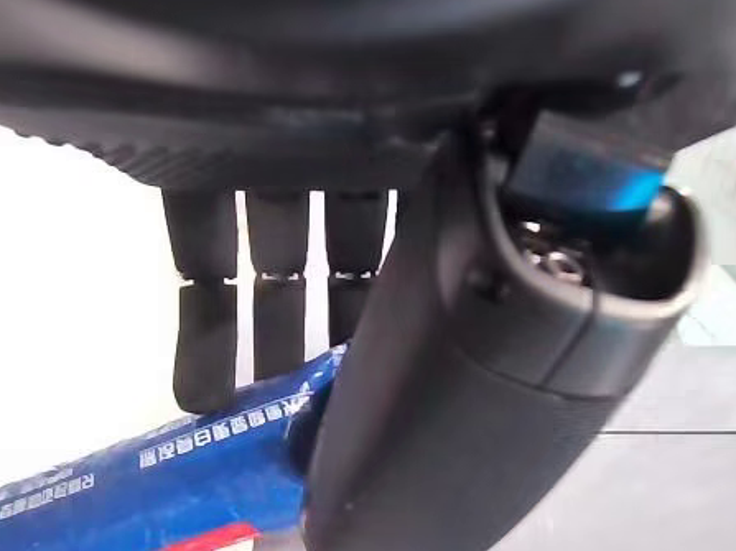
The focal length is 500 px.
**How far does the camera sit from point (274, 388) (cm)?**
12.3

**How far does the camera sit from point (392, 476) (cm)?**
6.4

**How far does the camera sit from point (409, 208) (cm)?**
6.3

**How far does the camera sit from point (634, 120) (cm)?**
5.1

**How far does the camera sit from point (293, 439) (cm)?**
11.1

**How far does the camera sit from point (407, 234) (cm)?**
6.0

